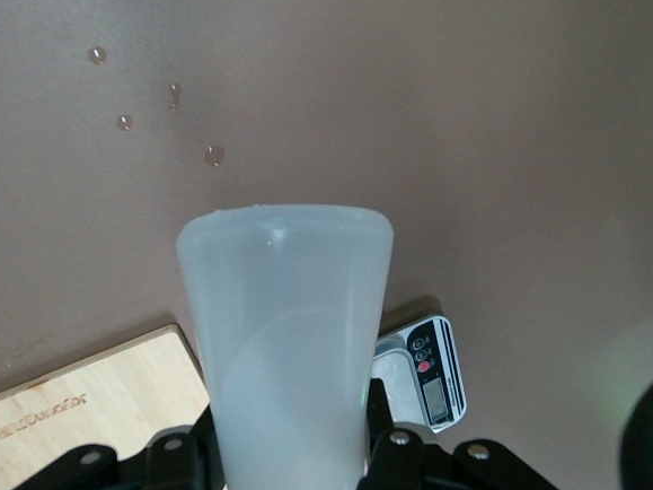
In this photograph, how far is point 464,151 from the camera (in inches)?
15.91

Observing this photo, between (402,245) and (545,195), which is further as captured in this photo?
(545,195)

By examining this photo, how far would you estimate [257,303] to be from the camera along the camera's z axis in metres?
0.124

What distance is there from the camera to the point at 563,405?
0.578 meters

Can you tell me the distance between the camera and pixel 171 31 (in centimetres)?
30.2

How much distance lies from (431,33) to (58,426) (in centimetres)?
44.6

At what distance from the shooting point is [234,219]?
0.415 feet

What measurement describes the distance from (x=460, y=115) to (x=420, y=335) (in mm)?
212

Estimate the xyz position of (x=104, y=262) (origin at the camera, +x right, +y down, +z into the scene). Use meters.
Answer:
(-0.174, 0.014, 0.341)

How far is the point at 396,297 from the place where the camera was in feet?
1.426

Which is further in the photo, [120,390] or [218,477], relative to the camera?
[120,390]

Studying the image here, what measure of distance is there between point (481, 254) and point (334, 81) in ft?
0.762

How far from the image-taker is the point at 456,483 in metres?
0.104

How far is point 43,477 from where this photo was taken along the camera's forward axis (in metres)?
0.101

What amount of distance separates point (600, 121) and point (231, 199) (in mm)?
379

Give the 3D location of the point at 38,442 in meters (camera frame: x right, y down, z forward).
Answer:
(-0.234, 0.160, 0.356)

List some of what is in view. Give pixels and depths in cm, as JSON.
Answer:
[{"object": "scale", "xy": [435, 375], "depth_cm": 45.3}, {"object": "whitish bottle", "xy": [289, 340], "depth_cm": 12.4}]

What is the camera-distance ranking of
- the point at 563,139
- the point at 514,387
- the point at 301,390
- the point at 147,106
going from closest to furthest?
the point at 301,390 < the point at 147,106 < the point at 563,139 < the point at 514,387
